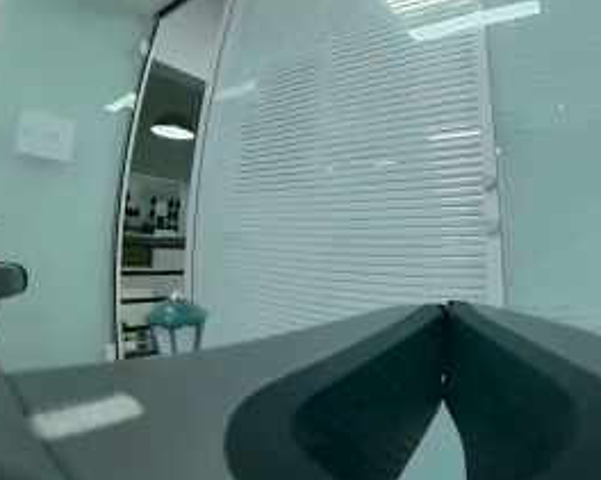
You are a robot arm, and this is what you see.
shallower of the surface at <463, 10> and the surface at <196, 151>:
The surface at <463, 10>
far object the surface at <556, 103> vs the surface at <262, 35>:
The surface at <262, 35>
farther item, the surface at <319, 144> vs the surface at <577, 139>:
The surface at <319, 144>
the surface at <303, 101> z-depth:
1023 mm
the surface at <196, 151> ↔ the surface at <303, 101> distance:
546 mm
